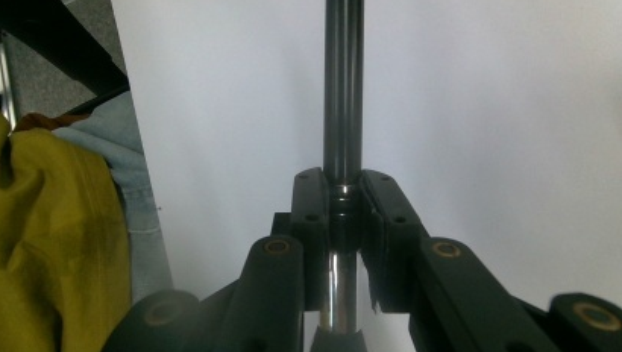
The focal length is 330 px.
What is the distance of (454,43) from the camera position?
0.190m

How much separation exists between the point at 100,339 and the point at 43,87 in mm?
1309

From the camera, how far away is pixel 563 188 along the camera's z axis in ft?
0.550

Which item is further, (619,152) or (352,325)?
(619,152)

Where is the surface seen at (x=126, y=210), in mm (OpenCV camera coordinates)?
(-151, 28, 269)

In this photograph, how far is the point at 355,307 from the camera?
0.092 m

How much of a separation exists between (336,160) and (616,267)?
16.5 cm

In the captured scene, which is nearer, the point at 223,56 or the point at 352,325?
the point at 352,325

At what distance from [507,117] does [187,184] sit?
0.621 feet

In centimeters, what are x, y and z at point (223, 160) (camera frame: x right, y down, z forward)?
(-5.4, -1.0, 20.3)

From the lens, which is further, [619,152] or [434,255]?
[619,152]

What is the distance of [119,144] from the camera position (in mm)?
293

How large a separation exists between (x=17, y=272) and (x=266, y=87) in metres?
0.201

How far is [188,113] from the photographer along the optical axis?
0.696 feet

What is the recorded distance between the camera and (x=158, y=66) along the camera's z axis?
0.728 ft

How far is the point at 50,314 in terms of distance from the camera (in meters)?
0.224

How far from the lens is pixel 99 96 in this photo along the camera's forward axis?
46.2 centimetres
